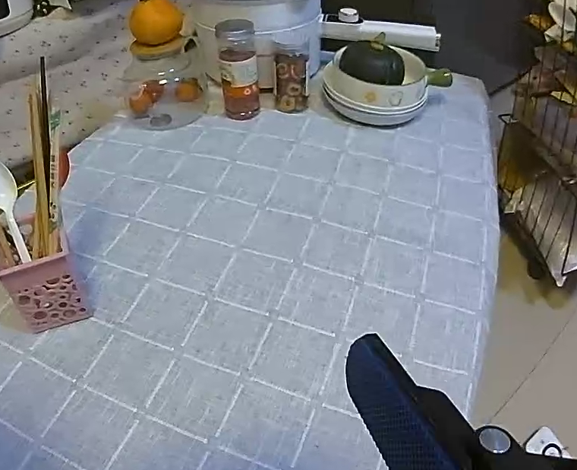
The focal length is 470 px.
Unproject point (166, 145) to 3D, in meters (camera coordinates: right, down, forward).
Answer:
(-0.177, -0.132, 0.664)

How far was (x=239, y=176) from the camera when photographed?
617 mm

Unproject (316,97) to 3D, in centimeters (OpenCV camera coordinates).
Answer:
(5.3, -22.6, 76.3)

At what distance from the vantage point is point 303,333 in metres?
0.452

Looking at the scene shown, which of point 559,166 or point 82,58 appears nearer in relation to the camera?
point 559,166

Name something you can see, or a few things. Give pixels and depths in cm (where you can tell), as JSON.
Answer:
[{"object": "white cooker", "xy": [256, 4], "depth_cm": 64.6}, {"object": "pink perforated holder", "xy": [43, 287], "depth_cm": 39.7}, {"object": "dark squash", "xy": [372, 62], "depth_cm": 65.0}, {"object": "white spoon", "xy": [7, 198], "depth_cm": 40.3}, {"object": "grey checked tablecloth", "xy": [244, 320], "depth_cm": 46.1}, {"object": "glass jar", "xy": [161, 69]}]

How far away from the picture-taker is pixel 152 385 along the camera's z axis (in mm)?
405

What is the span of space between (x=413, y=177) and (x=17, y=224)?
0.493 m

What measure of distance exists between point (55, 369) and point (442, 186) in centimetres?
51.9

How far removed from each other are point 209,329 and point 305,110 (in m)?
0.417

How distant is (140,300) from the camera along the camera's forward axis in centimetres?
47.1

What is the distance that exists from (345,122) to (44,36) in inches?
21.97

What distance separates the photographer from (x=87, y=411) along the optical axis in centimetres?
37.7

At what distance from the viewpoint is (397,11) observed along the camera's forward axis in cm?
93.7

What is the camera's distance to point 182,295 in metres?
0.480

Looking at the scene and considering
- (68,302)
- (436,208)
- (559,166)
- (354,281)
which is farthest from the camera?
(559,166)

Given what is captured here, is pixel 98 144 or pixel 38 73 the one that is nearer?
pixel 98 144

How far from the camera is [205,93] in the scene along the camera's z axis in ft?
2.466
